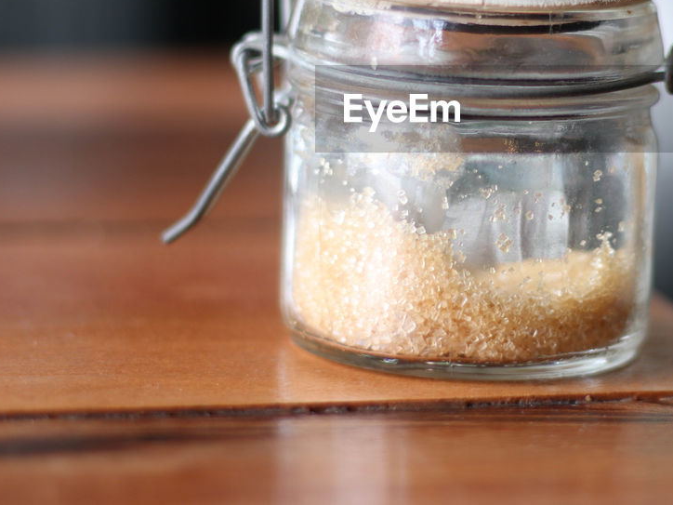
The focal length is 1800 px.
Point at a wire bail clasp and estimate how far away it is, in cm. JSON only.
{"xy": [246, 69], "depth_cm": 31.1}
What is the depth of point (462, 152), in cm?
28.6
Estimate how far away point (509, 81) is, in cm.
28.5
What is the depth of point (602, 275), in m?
0.29
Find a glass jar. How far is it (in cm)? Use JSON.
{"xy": [470, 136], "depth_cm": 28.6}
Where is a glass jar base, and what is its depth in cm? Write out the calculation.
Location: (481, 368)
Opposite edges: (295, 342), (628, 364)
Apparent size = sqrt((628 - 295)^2 + (364 - 342)^2) = 334 px
True size ≈ 5.5 cm
Distance = focal length * true size / apparent size = 1800 * 5.5 / 334 = 29.6 cm
